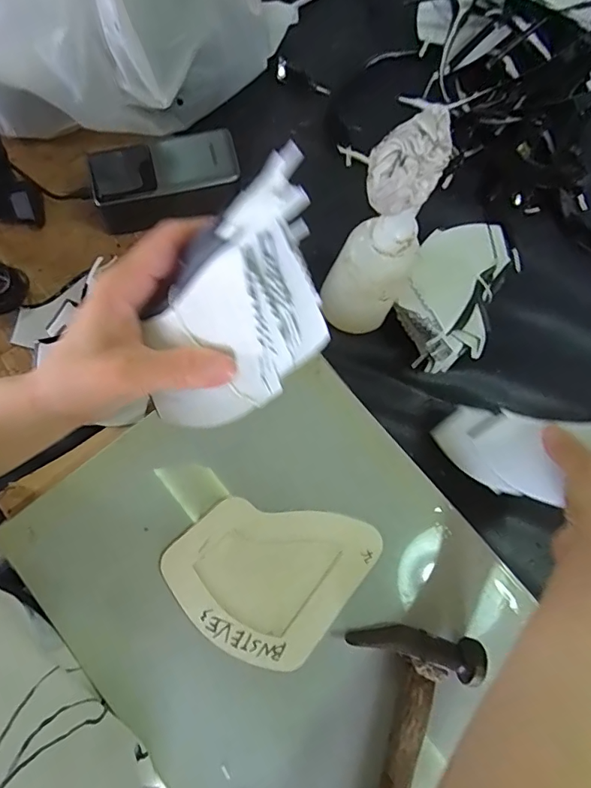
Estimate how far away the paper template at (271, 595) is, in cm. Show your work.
Opposite edges: (335, 513), (233, 658)
Actual span ≈ 13.2 cm
Span in pixels = √((335 − 233)² + (658 − 513)²) = 177 px
Focal length ≈ 470 px
Depth = focal length × actual span / span in pixels = 470 × 13.2 / 177 = 35.1 cm
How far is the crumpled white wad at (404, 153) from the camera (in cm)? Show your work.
Opposite edges: (448, 108), (374, 211)
Actual span ≈ 7.3 cm
Span in pixels = √((448 − 374)² + (211 − 108)²) = 127 px
Depth = focal length × actual span / span in pixels = 470 × 7.3 / 127 = 27.0 cm
